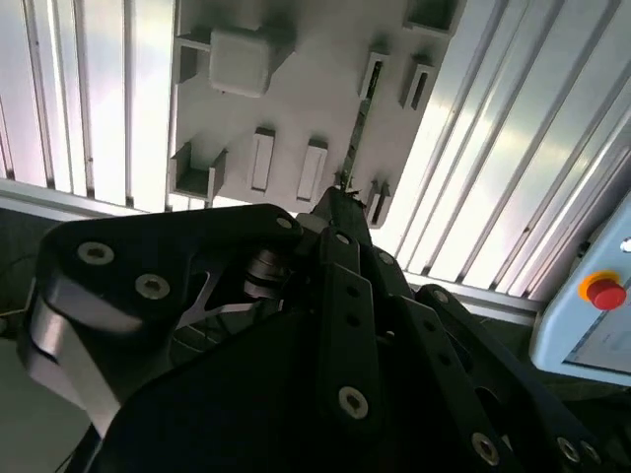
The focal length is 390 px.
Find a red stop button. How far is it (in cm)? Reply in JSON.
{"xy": [605, 293], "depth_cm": 35.3}
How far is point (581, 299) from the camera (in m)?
0.381
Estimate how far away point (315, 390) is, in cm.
6.5
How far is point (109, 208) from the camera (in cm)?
40.0
